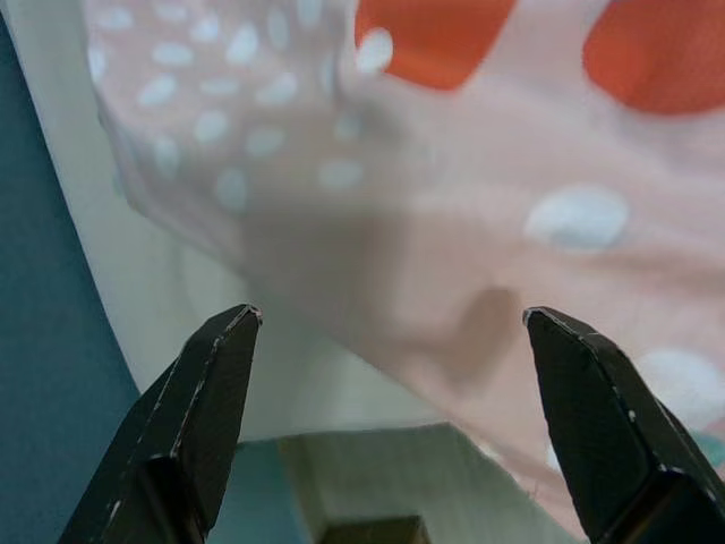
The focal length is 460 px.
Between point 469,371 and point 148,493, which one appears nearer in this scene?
point 148,493

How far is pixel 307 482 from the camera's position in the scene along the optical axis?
88.8 centimetres

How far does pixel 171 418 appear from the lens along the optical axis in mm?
70

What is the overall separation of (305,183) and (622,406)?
0.110 metres

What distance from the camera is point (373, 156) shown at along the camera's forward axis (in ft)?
0.480

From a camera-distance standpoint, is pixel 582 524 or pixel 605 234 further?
pixel 605 234

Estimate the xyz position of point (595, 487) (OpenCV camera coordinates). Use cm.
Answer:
(3.9, 3.8, 7.9)

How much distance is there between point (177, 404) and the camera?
0.072 metres

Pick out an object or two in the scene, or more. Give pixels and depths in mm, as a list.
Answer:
- pillow [476,215]: 129 mm

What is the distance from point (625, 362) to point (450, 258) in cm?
6.1

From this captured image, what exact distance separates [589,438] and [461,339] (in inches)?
2.26

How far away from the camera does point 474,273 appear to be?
0.134 m

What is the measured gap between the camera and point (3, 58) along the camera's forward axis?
1.421ft

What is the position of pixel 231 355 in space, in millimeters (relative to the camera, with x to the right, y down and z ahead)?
(-27, 17, 91)

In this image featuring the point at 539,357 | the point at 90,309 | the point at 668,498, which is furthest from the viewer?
the point at 90,309

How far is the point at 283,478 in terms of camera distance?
2.819 feet

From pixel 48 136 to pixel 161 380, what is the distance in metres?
0.451

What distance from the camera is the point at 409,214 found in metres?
0.137
